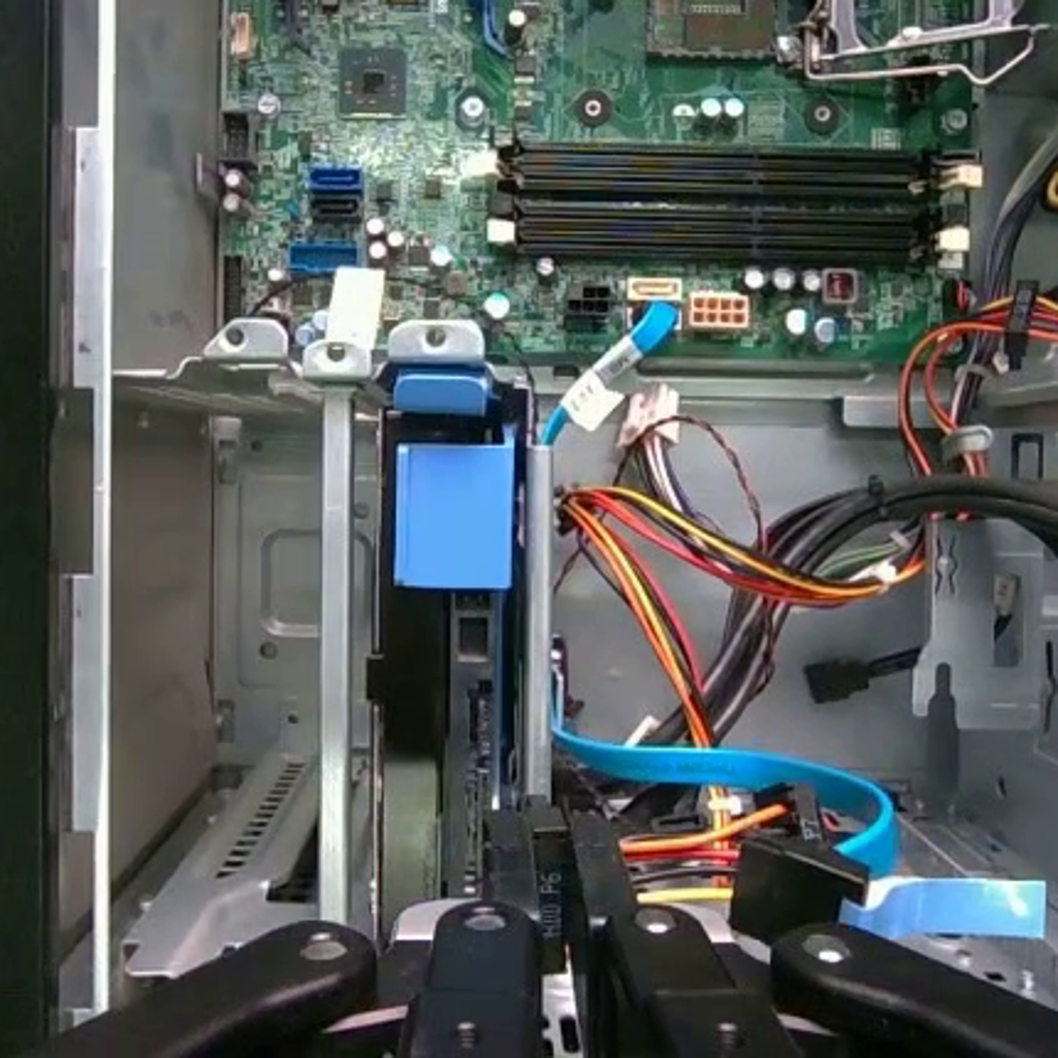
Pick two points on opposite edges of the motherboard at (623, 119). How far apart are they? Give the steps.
Actual size ≈ 24.2 cm
Opposite edges: (222, 119), (973, 119)
Size in pixels = 973 - 222 = 751 px
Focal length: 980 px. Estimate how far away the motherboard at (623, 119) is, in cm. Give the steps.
Distance from the camera = focal length × actual size / size in pixels = 980 × 24.2 / 751 = 31.6 cm
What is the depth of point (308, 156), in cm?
31.1
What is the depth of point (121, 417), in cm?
23.2
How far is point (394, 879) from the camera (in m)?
0.181
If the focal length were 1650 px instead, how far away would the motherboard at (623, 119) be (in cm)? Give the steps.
Distance from the camera = focal length × actual size / size in pixels = 1650 × 24.2 / 751 = 53.2 cm
